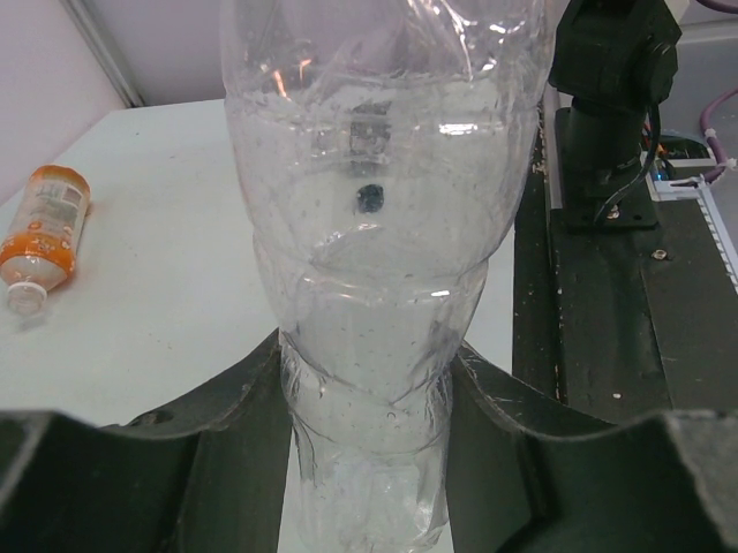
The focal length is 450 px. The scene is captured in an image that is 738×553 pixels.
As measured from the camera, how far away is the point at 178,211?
1.754 ft

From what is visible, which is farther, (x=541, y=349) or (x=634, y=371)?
(x=541, y=349)

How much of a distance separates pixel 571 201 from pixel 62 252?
0.505 m

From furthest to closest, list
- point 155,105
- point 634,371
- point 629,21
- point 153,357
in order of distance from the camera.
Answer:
point 155,105 → point 153,357 → point 629,21 → point 634,371

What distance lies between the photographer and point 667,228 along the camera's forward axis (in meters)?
0.365

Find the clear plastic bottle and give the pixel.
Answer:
[381, 230]

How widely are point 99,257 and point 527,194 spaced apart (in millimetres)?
467

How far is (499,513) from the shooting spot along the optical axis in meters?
0.071

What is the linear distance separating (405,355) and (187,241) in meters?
0.459

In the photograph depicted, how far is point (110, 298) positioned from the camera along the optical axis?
0.449 m

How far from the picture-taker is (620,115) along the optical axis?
36.8 centimetres

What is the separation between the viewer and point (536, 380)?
30.6 cm

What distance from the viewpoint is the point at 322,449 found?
9.0cm

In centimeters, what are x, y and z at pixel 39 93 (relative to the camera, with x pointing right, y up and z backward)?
(-51.5, 28.8, -69.0)

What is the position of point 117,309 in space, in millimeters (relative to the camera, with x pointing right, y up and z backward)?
(-249, -29, -436)

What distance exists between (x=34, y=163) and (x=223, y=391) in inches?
31.35

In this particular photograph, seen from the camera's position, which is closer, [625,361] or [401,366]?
[401,366]

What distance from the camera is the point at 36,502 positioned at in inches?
1.43
